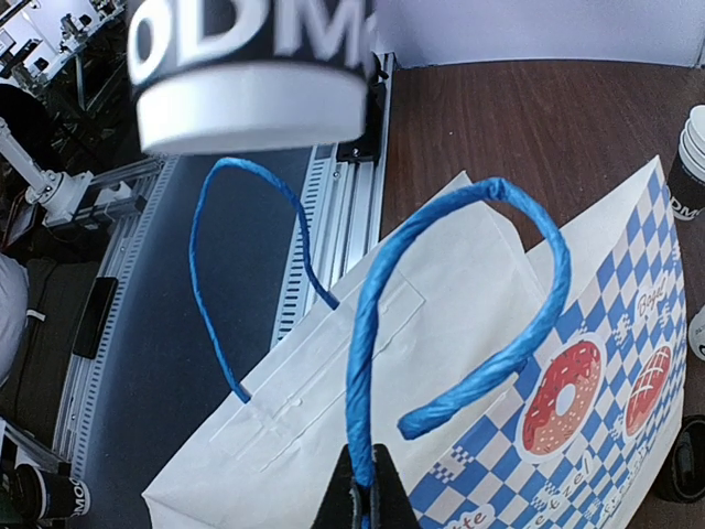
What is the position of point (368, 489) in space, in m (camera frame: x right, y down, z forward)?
(0.002, 0.050, 0.072)

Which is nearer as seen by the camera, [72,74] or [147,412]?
[147,412]

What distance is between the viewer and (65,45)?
7.307ft

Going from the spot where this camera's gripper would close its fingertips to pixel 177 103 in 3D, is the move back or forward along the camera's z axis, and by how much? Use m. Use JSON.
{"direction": "back", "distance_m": 0.023}

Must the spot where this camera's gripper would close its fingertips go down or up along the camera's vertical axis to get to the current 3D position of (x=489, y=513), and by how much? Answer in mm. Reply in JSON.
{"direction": "down", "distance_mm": 41}

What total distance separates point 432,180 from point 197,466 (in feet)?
1.484

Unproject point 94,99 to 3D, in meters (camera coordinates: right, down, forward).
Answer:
(-2.618, -1.610, 2.828)

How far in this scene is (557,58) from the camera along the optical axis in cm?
57.9

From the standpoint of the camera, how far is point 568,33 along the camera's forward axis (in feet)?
1.863

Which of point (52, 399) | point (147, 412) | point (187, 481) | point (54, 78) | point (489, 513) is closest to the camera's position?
point (489, 513)

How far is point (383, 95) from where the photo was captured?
2.069 ft

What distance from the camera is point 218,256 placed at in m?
0.555

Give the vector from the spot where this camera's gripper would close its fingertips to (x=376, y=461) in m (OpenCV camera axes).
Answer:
(0.003, -0.008, -0.013)

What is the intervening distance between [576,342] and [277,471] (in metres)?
0.190

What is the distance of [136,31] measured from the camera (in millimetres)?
66

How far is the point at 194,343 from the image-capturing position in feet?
1.614

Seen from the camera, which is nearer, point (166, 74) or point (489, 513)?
point (166, 74)

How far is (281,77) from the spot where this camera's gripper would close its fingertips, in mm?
97

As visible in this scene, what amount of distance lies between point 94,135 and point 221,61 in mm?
3802

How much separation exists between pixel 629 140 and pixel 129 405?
0.874m

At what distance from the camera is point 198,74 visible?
66mm

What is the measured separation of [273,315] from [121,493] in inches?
14.64

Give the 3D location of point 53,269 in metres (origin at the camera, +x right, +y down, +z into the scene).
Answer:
(-0.769, 0.018, 0.727)

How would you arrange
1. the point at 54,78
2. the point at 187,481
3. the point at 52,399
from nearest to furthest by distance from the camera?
the point at 187,481, the point at 52,399, the point at 54,78

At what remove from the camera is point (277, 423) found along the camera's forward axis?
0.670ft

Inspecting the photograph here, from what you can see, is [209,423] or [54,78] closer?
[209,423]

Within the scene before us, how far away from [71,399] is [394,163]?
2.309ft
